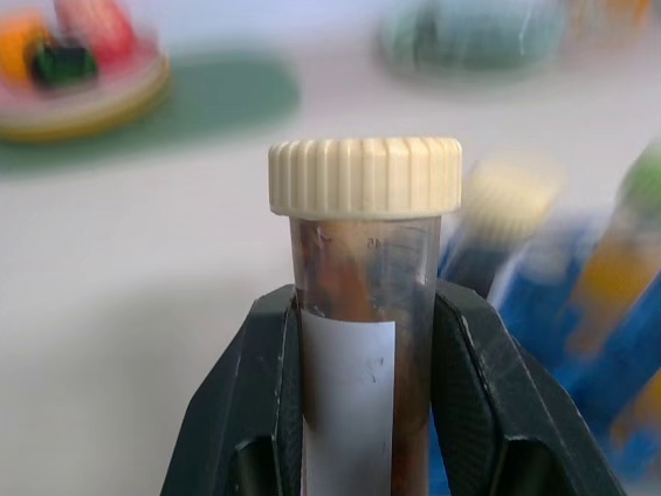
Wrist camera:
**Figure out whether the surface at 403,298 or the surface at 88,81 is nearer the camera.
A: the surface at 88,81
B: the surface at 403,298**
B

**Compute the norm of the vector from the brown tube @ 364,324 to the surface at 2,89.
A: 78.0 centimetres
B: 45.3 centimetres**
B

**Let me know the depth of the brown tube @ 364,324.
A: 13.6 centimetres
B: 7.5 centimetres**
B

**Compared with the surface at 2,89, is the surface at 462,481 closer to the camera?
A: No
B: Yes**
B

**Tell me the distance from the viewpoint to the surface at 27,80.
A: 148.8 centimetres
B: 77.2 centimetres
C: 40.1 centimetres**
C

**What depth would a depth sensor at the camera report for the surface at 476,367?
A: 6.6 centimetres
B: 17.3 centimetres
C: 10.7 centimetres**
A

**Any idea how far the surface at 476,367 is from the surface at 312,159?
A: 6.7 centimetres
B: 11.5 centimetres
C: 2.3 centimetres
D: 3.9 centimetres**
D

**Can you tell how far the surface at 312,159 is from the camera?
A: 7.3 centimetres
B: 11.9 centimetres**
A

